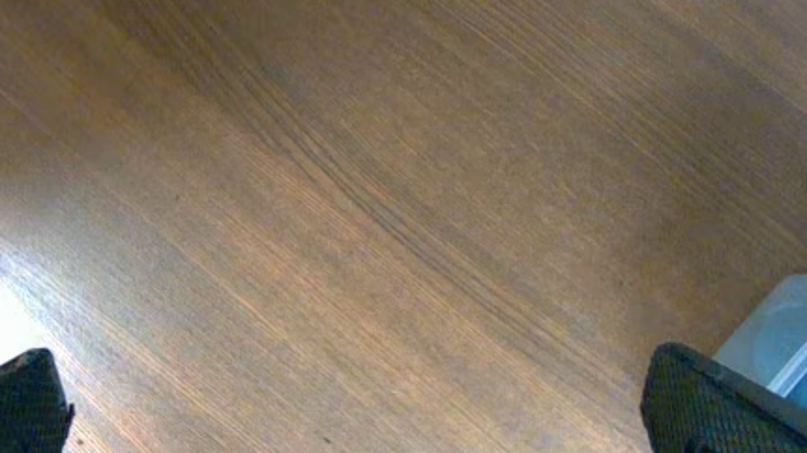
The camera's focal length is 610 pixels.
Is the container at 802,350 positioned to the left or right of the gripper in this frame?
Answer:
Right.
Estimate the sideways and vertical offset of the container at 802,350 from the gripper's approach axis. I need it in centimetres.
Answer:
Right 22.8 cm, then down 15.1 cm.
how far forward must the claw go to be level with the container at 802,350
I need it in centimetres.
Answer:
16.7 cm.
